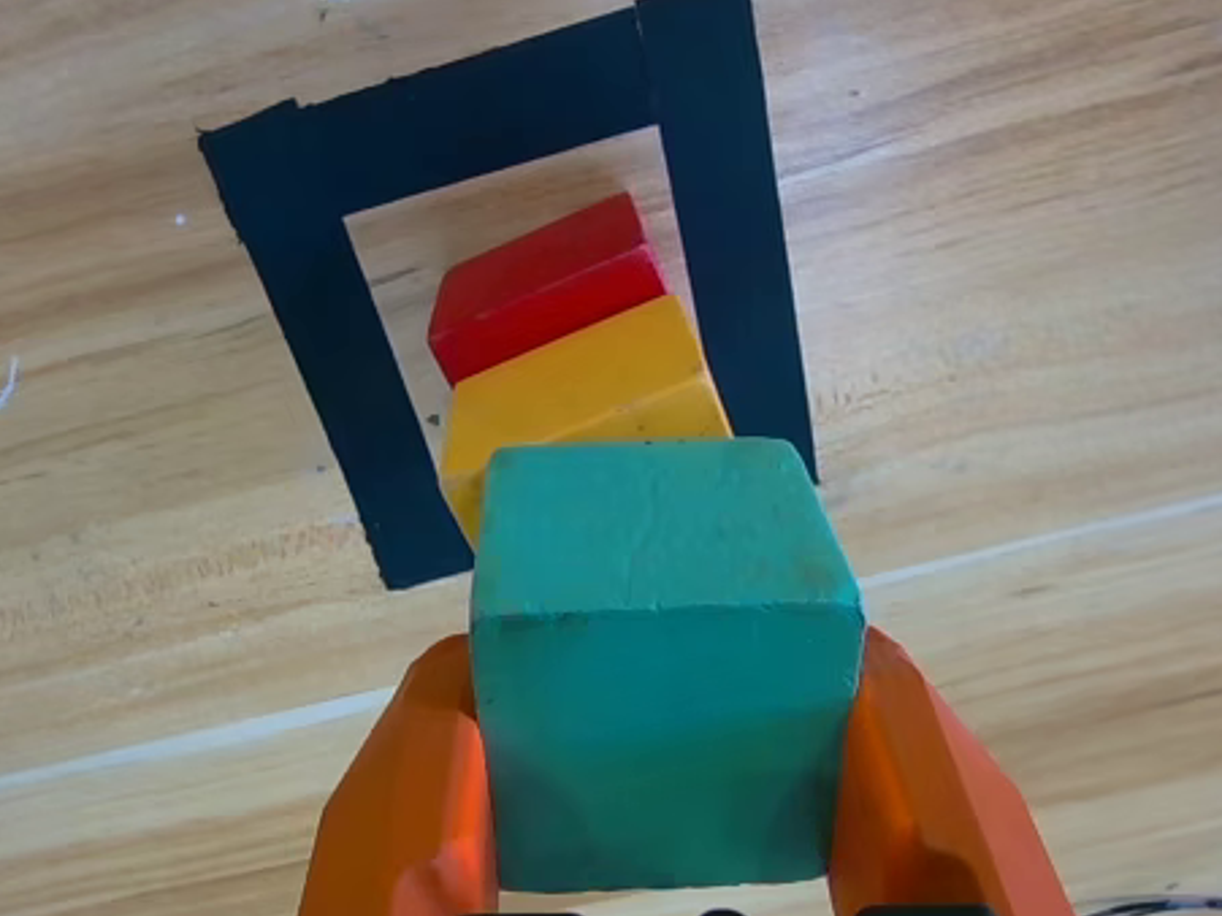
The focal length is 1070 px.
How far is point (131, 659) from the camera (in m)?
0.258
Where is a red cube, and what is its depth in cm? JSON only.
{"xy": [578, 272], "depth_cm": 17.1}
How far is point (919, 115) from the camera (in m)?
0.198
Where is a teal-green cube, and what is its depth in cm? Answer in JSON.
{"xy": [670, 624], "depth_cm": 10.7}
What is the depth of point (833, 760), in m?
0.117
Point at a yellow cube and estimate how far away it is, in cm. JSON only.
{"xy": [627, 380], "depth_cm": 14.9}
